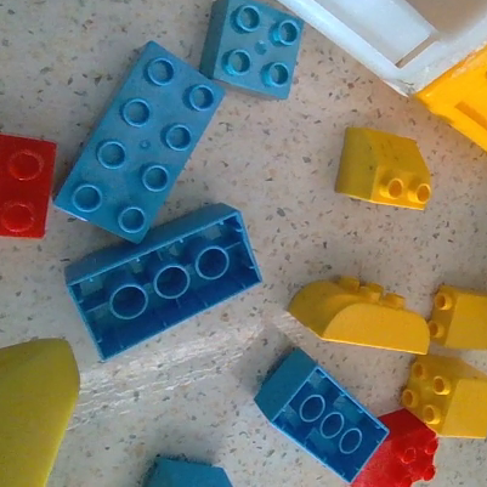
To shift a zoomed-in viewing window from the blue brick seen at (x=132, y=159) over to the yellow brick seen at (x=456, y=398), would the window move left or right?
right
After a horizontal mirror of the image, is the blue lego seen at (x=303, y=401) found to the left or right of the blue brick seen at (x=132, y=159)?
left
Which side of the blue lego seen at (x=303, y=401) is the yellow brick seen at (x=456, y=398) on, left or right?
right
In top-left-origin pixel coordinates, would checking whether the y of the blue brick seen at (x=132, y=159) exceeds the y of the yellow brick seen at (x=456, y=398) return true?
no
